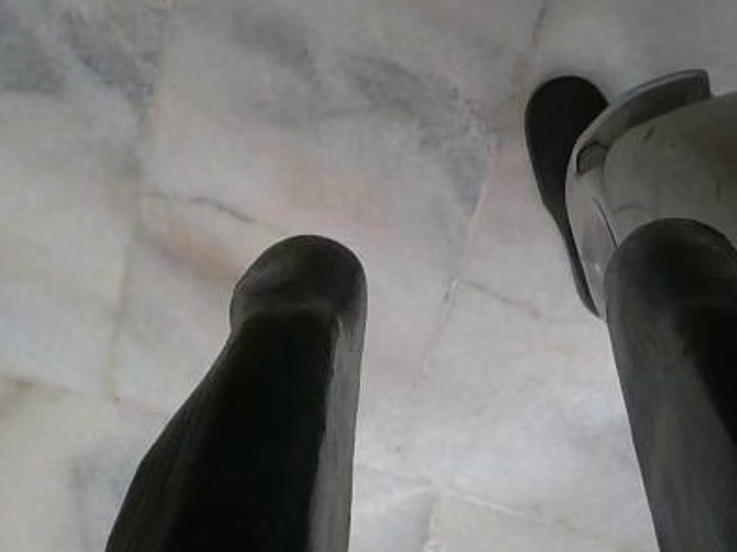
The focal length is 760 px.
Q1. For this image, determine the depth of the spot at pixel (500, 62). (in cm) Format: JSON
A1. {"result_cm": 54.1}

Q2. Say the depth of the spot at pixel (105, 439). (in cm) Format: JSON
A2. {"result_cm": 69.7}

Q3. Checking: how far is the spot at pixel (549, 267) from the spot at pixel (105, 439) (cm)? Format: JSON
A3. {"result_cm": 41.4}

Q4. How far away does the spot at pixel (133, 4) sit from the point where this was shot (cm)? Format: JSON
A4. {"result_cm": 58.1}

